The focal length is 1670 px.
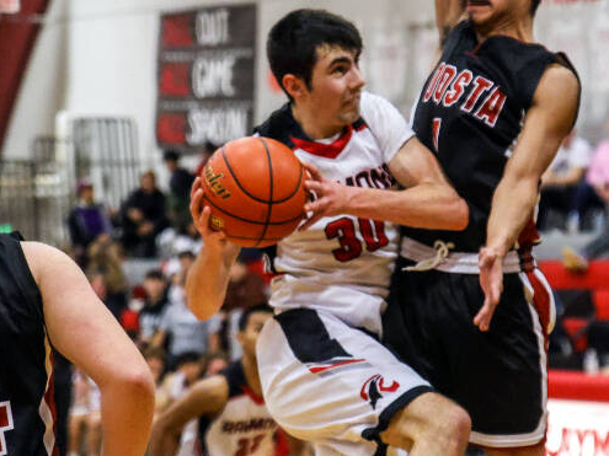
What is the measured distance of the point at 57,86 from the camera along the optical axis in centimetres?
2344

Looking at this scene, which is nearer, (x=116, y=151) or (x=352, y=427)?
(x=352, y=427)

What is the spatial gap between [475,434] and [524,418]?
14cm

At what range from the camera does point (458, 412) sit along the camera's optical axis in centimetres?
403

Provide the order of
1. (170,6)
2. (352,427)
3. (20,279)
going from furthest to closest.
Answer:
1. (170,6)
2. (352,427)
3. (20,279)

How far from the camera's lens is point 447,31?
462 cm

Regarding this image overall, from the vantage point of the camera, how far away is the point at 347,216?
4267 millimetres

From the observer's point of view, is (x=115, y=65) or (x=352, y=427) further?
(x=115, y=65)

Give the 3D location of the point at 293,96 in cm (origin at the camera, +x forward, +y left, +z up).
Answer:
(436, 3, 34)

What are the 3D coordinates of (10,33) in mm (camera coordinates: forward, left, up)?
(23600, 4093, 2705)

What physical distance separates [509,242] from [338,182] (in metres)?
0.45

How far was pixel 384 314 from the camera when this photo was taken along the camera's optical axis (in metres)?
4.40

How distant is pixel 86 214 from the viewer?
20.0 meters

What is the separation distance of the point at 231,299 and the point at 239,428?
7419 millimetres

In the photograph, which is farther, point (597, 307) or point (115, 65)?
point (115, 65)

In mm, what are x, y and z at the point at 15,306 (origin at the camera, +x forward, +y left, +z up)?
(2863, 491, -134)

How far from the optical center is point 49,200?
22.2 m

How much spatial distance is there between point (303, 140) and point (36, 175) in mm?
18082

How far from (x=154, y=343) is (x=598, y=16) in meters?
5.98

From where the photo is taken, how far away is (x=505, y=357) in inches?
167

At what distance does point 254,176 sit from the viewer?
389 centimetres

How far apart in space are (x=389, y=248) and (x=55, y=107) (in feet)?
63.7

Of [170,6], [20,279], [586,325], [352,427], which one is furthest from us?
[170,6]
